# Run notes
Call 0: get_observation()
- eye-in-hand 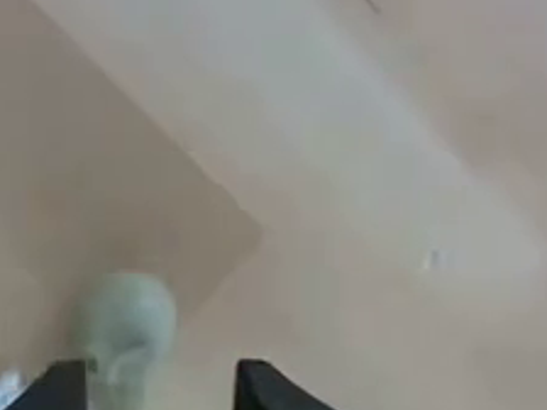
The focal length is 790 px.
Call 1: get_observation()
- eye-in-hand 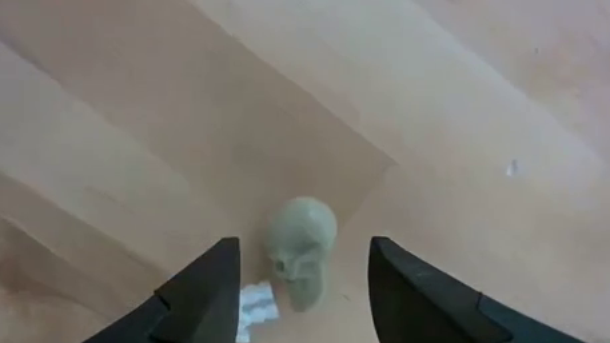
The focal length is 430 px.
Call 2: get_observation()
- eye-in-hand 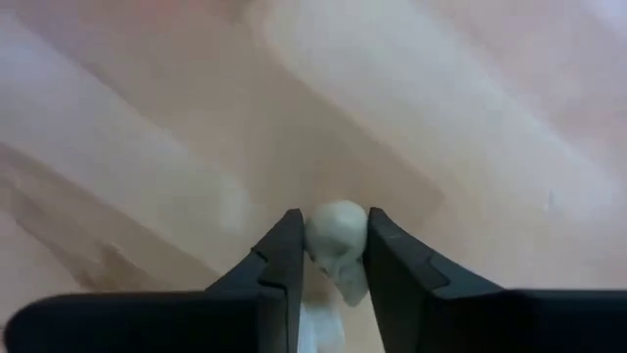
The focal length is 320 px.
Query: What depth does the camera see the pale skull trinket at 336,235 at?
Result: About 0.098m from the camera.
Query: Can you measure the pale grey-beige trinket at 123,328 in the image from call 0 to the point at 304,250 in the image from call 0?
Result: Just about 0.045m.
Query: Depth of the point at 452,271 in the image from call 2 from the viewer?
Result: The camera is 0.067m from the point at 452,271 in the image from call 2.
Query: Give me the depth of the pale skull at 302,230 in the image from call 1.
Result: The depth is 0.138m.
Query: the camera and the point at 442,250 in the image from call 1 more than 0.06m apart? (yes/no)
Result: yes
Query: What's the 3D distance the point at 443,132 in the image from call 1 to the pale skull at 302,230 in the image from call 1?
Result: Straight line: 0.056m.
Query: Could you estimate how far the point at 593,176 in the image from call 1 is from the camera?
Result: It's about 0.153m away.
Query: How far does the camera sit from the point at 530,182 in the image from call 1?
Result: Maybe 0.150m.
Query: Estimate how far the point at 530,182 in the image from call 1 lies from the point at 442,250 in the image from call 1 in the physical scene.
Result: 0.037m or so.
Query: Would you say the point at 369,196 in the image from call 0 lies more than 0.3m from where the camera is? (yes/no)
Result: no
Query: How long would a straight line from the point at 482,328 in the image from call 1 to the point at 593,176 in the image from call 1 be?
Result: Around 0.113m, point to point.
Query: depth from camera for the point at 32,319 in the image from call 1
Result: 0.130m.
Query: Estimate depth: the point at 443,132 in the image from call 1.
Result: It's about 0.146m away.
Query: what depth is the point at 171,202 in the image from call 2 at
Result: I'd say 0.114m.
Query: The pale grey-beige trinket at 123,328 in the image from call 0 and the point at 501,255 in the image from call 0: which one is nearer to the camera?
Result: The pale grey-beige trinket at 123,328 in the image from call 0 is nearer the lens.
